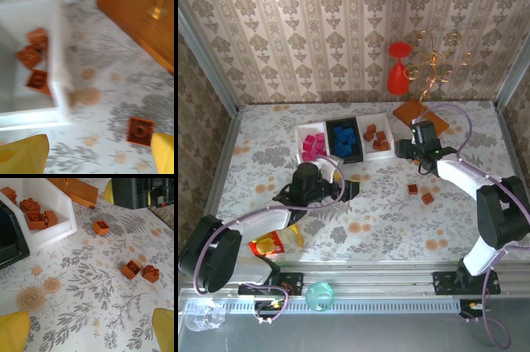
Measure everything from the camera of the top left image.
Input: Move the jaws to point at the orange board at (162, 32): how far each way?
A. left by 0.11 meters, then down by 0.05 meters
B. right by 0.11 meters, then down by 0.05 meters
C. left by 0.11 meters, then up by 0.05 meters
D. right by 0.11 meters, then up by 0.05 meters
Output: D
Input: Approach-axis distance from fingertips to the orange board at (162, 32), please.
A. 0.17 meters
B. 0.05 meters
C. 0.07 meters
D. 0.11 meters
Output: A
